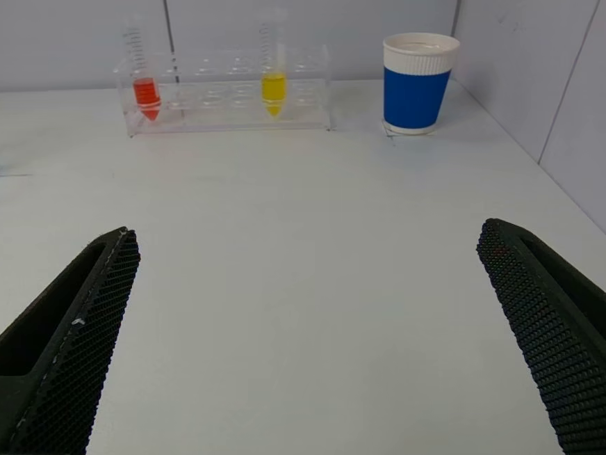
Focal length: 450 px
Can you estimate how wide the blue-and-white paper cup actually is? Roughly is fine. 63 mm
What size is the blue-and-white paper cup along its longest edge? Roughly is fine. 107 mm
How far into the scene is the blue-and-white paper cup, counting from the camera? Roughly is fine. 440 mm
